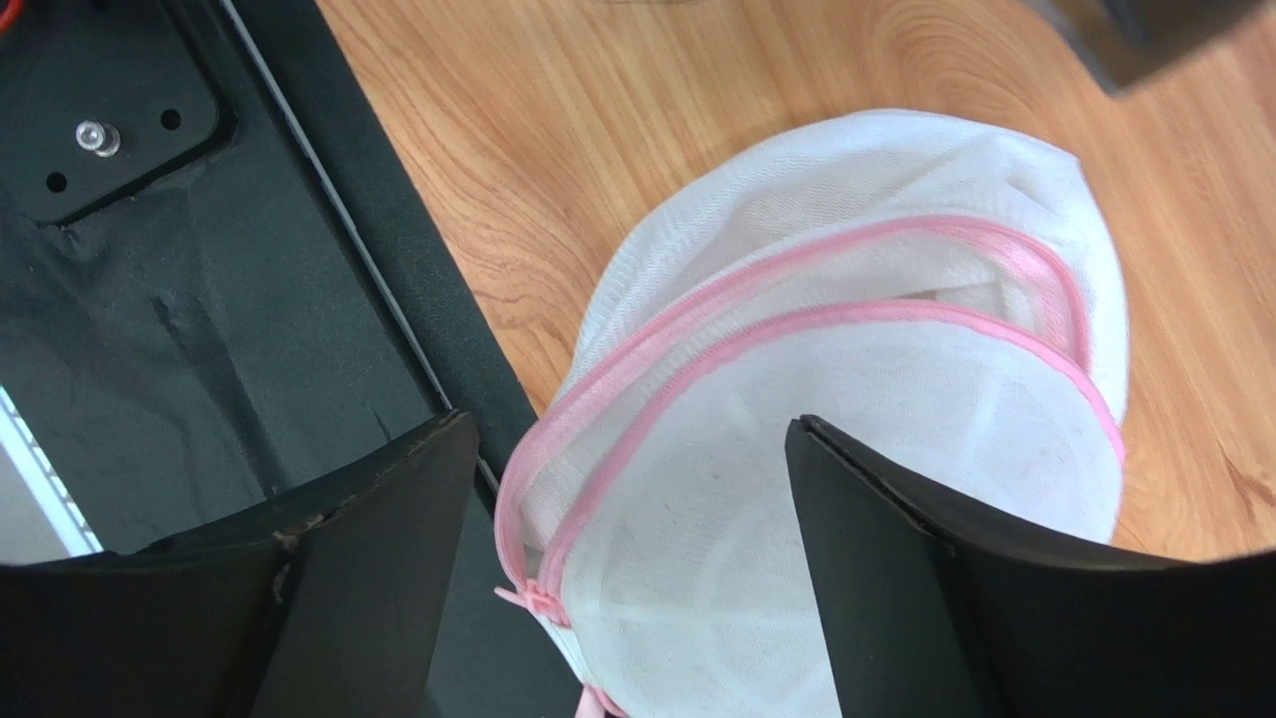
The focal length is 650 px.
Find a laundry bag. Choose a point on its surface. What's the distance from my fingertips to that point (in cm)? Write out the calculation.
Where the fingertips would meet: pixel (627, 431), depth: about 14.9 cm
Laundry bag: pixel (865, 282), depth: about 17.3 cm
Ahead = object depth - fingertip depth = 17.3 - 14.9 = 2.4 cm
Right of the fingertips: about 6.4 cm
Down from the fingertips: about -3.7 cm
Total distance = sqrt(ahead^2 + right^2 + down^2) = sqrt(2.4^2 + 6.4^2 + (-3.7)^2) = 7.8 cm
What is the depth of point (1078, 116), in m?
0.21
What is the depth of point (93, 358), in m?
0.20
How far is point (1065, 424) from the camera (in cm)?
16.4
